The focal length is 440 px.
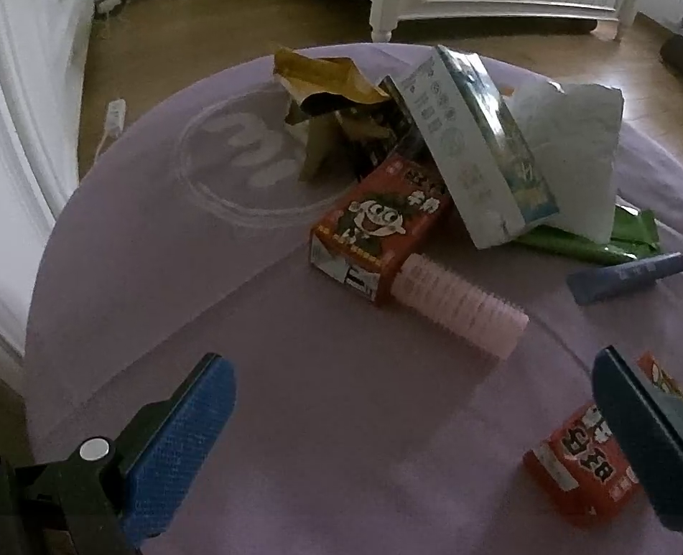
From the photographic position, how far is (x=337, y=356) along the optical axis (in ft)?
0.71

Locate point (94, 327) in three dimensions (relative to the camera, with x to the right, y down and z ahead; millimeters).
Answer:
(-135, 30, 211)

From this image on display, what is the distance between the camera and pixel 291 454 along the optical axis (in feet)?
0.61

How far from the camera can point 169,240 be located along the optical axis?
249mm

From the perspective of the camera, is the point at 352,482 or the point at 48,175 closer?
the point at 352,482

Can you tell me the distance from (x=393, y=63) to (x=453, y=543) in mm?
399

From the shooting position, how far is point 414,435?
193 millimetres

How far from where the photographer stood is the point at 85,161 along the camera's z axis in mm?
1137

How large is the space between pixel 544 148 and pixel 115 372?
0.27 meters

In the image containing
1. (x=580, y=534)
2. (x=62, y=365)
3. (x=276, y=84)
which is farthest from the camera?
(x=276, y=84)

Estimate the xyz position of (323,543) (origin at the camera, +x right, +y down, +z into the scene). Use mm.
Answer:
(-12, 112, 162)

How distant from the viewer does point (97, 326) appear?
21.2 centimetres

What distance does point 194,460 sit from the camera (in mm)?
91

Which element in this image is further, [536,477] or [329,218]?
[329,218]

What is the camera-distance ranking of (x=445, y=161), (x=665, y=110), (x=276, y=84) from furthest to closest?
(x=665, y=110)
(x=276, y=84)
(x=445, y=161)

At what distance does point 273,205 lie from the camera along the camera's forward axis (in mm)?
274

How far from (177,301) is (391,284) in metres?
0.12

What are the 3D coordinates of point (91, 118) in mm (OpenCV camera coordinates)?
(-878, -504, 1263)

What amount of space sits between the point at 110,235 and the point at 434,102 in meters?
0.21

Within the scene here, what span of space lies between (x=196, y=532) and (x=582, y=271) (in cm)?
26.0

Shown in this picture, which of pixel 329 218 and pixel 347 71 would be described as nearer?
pixel 329 218

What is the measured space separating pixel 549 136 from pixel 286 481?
241 mm

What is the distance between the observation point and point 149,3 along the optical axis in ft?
6.25
